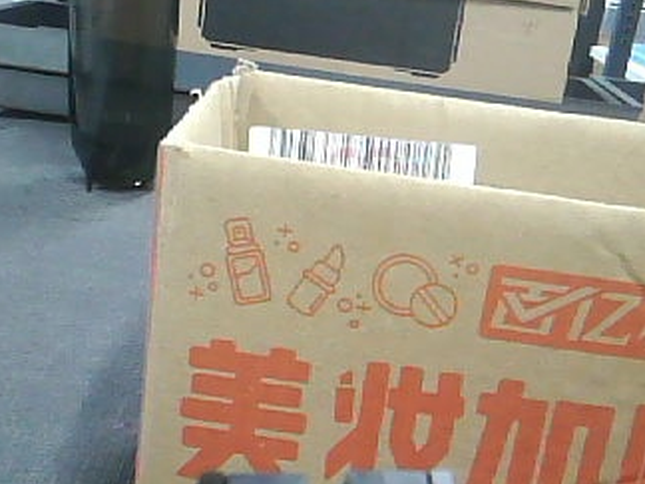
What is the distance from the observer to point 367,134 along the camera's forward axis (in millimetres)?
443

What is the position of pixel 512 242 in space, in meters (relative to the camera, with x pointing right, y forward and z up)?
(0.056, 0.293, 0.000)

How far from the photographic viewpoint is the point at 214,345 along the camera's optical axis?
1.011 ft

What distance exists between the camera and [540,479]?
31.9cm

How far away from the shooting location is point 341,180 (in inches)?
11.39

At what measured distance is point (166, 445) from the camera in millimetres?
320

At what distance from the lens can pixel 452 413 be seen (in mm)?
313

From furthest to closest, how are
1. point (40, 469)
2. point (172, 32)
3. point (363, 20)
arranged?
1. point (363, 20)
2. point (172, 32)
3. point (40, 469)

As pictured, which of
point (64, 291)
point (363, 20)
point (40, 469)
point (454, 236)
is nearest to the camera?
point (454, 236)

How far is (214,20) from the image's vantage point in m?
0.963

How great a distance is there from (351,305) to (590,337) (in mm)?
74

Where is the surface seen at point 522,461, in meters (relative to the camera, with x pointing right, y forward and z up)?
(0.064, 0.317, -0.071)

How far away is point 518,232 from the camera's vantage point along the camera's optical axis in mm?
292

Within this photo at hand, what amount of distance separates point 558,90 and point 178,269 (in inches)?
30.47

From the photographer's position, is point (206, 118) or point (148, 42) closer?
point (206, 118)

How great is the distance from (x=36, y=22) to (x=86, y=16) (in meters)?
0.319

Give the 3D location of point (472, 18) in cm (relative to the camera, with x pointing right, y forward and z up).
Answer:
(14.8, 97.8, 22.0)

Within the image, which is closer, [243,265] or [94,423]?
[243,265]

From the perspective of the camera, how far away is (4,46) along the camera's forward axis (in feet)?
3.004

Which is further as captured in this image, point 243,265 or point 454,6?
point 454,6

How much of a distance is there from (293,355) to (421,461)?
55mm

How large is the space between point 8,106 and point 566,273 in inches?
29.78
